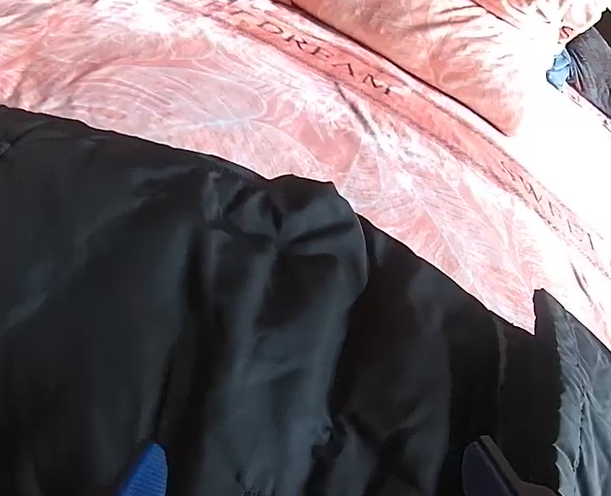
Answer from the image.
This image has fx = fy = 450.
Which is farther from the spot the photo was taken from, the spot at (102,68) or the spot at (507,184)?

spot at (507,184)

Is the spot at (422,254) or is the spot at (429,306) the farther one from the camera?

spot at (422,254)

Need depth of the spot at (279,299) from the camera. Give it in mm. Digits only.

225

